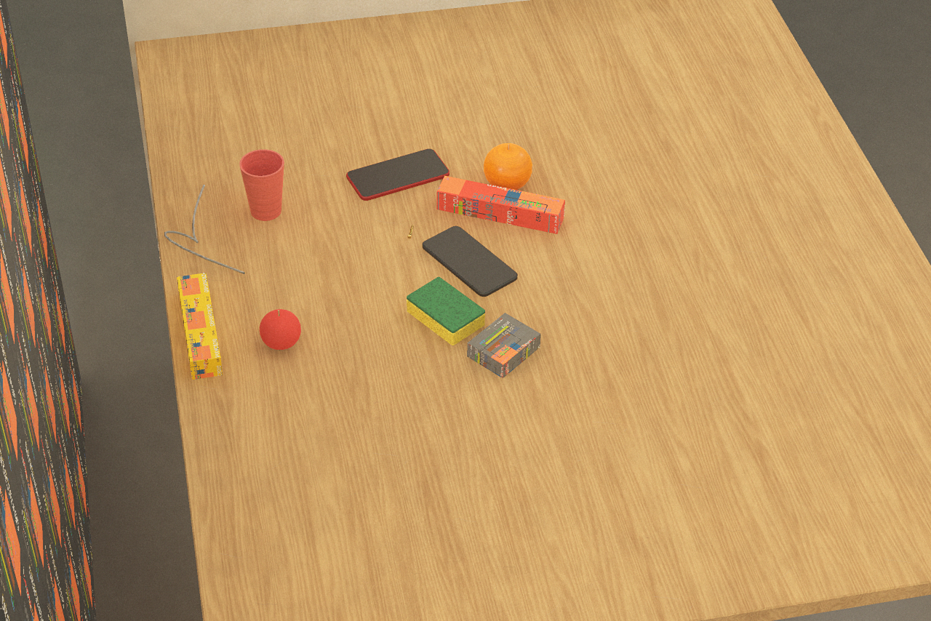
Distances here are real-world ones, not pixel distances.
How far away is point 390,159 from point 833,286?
74.2 centimetres

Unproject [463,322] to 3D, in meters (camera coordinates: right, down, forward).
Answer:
(-0.003, 0.017, 2.545)

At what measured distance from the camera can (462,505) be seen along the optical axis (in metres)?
2.332

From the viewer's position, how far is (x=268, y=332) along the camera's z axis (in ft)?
8.235

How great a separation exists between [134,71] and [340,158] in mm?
514

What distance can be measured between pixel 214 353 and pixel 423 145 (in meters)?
0.606

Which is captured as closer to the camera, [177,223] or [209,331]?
[209,331]

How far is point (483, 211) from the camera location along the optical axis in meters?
2.753

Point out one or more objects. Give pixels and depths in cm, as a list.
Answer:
- cup [263, 182]: 269.2 cm
- phone [397, 174]: 283.1 cm

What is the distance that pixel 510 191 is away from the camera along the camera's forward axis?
275.6cm

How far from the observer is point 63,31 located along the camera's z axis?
180.54 inches

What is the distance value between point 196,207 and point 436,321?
476mm

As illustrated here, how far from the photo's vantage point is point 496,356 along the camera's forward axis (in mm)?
2498

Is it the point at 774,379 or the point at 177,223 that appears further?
the point at 177,223

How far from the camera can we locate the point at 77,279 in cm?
388.1

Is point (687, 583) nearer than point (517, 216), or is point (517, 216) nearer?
point (687, 583)

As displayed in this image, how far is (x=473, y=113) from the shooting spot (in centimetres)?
296.9

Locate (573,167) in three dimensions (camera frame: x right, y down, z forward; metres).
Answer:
(0.177, -0.234, 2.863)
